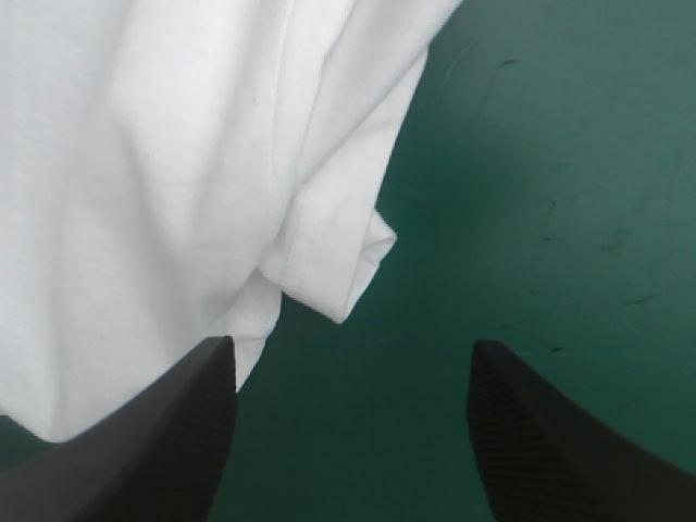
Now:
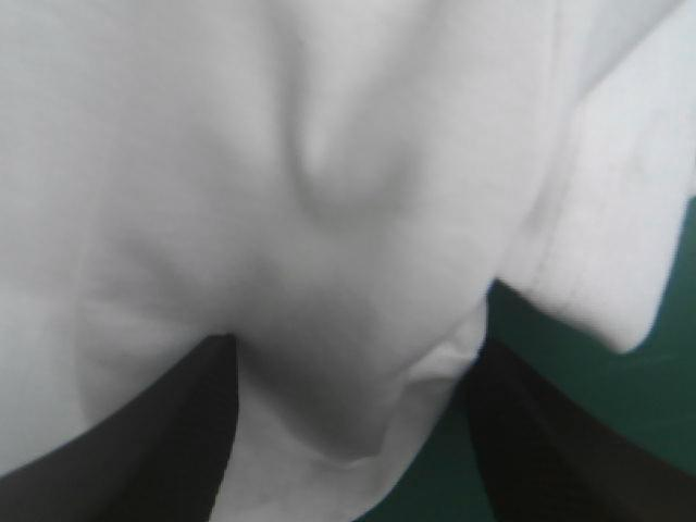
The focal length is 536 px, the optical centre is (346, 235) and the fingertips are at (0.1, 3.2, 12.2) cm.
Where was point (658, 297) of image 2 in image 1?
[348, 292]
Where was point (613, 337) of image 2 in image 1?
[328, 314]
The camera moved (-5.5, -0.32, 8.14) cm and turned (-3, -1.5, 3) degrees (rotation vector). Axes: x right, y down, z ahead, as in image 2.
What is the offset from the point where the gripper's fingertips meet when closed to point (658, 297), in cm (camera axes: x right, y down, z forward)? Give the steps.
Match in image 1: (348, 292)
Lens distortion: small
Without the rotation = (348, 292) rotated by (3, 1.5, -3) degrees = (364, 263)
Shift in x = 364 - 658 = -294 px
Pixels from centre = 364 - 346 = 18 px
Depth = (focal length * move right - pixels from centre * move ahead) / shift = (536 * (-5.5) - 18 * 8.14) / (-294) = (-2948 - 146.52) / (-294) = -3094.52 / (-294) = 10.5 cm
Right of the camera = (x - centre x) * depth / focal length = (658 - 346) * 10.5 / 536 = 6.1 cm
Down from the camera = (y - centre y) * depth / focal length = (297 - 235) * 10.5 / 536 = 1.2 cm
From the fingertips = (right, down, depth) - fingertips = (6.1, 1.2, 10.5) - (0.1, 3.2, 12.2) = (6.0, -2.0, -1.7) cm
Between the fingers? no
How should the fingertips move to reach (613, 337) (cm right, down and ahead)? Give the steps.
Match in image 1: (328, 314)
Lens distortion: small
Without the rotation = (328, 314) rotated by (3, 1.5, -3) degrees = (346, 286)
Shift in x = 346 - 613 = -267 px
Pixels from centre = 346 - 346 = 0 px
Depth = (focal length * move right - pixels from centre * move ahead) / shift = (536 * (-5.5) - 0 * 8.14) / (-267) = (-2948 - 0) / (-267) = -2948 / (-267) = 11.0 cm
Right of the camera = (x - centre x) * depth / focal length = (613 - 346) * 11.0 / 536 = 5.5 cm
Down from the camera = (y - centre y) * depth / focal length = (337 - 235) * 11.0 / 536 = 2.1 cm
From the fingertips = (right, down, depth) - fingertips = (5.5, 2.1, 11.0) - (0.1, 3.2, 12.2) = (5.4, -1.1, -1.2) cm
Between the fingers? no
